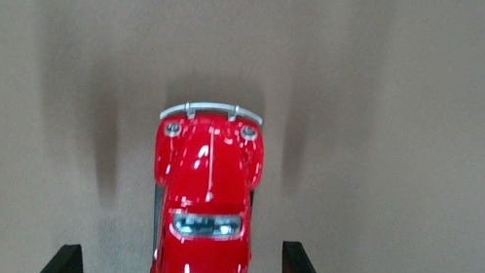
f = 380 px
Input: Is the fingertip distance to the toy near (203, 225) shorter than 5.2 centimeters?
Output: Yes
